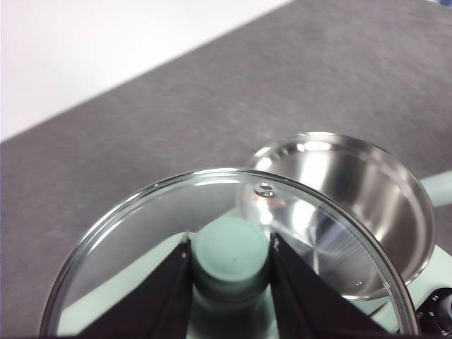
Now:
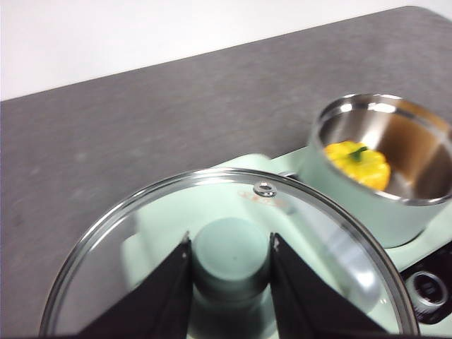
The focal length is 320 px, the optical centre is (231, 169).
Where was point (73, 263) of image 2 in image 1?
moved
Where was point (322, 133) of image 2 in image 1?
hidden
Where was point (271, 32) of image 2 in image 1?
[196, 41]
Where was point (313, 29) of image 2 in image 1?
[242, 27]
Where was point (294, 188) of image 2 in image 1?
moved
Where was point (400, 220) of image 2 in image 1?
hidden
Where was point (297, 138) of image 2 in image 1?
hidden
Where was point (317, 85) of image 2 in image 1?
[255, 99]
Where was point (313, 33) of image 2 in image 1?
[244, 32]
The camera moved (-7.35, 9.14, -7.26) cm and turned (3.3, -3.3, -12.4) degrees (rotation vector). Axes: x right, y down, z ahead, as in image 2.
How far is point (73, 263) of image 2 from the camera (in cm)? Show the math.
Same point in image 1: it moved, so can't triangulate
Depth by eye: about 15.1 cm
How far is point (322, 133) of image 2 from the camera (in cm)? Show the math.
Same point in image 1: hidden, so can't triangulate
Depth by eye: about 35.4 cm
